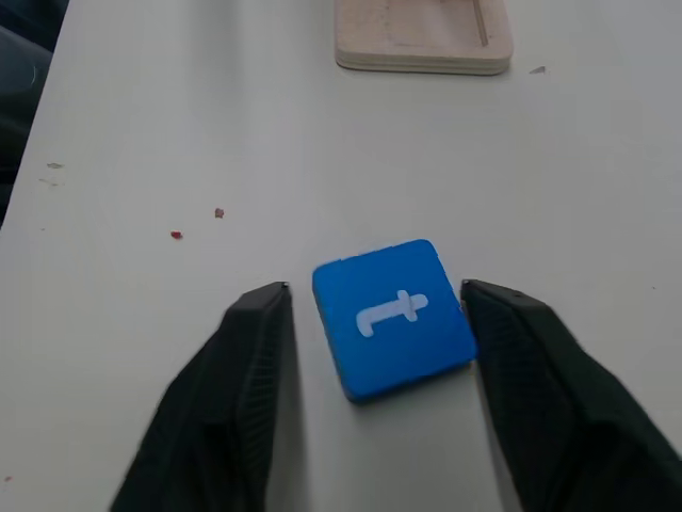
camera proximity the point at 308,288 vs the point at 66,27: The point at 308,288
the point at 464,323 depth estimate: 9 centimeters
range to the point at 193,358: 7 centimeters
